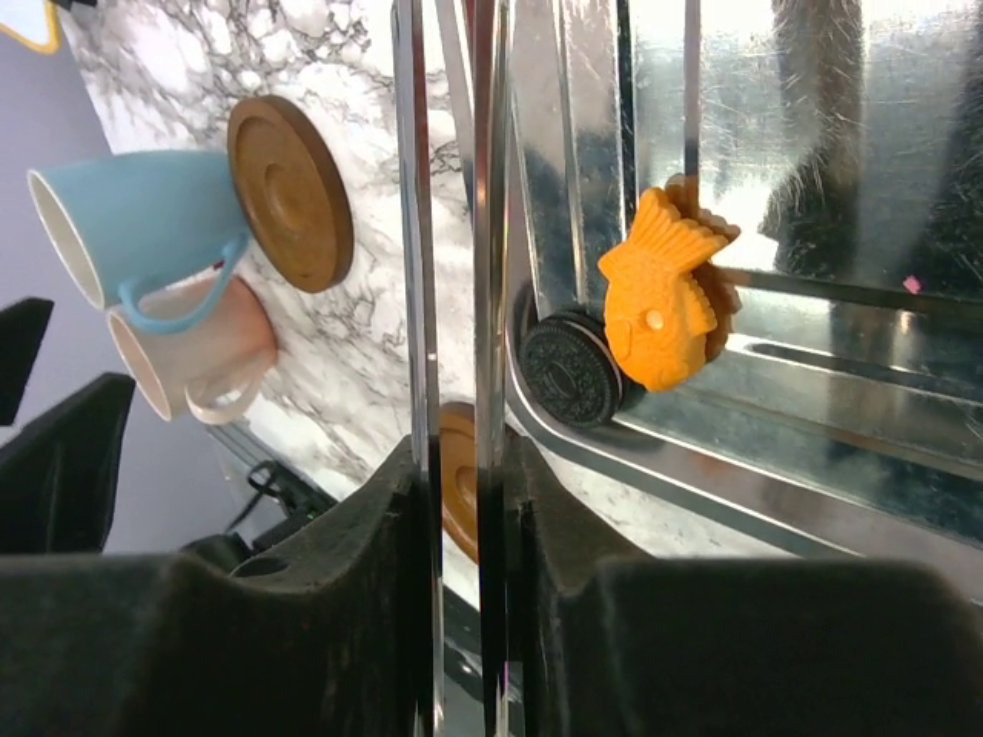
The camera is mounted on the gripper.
Of the two sideways gaps around the brown saucer seen at (284,172), is the gap to the left border the larger one? -> no
Starting at the middle of the photo, does the path to the blue cup head towards or away from the right border? -> away from
